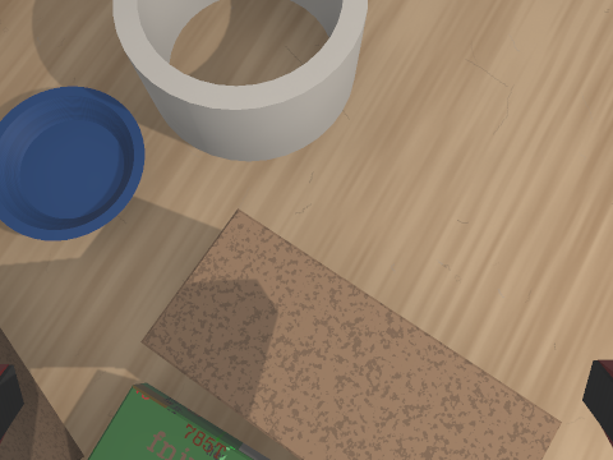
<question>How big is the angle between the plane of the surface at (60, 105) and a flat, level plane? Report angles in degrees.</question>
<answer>51 deg.</answer>
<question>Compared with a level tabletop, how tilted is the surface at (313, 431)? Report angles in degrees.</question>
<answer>0 deg.</answer>
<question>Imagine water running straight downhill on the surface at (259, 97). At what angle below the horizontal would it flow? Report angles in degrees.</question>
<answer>0 deg.</answer>
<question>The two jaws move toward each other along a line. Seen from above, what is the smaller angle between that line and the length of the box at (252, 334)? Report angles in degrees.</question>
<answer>35 deg.</answer>
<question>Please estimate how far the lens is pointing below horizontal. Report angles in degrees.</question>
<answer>76 deg.</answer>
